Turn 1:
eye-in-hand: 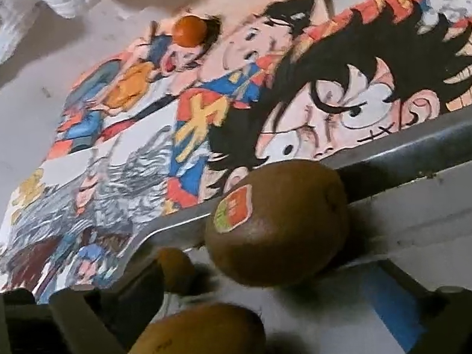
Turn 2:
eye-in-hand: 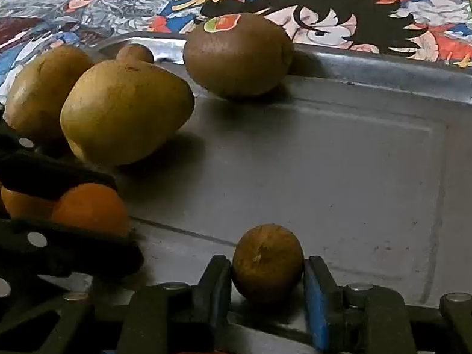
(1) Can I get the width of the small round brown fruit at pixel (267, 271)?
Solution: 0.024 meters.
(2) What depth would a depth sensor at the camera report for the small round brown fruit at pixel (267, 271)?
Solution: 0.141 meters.
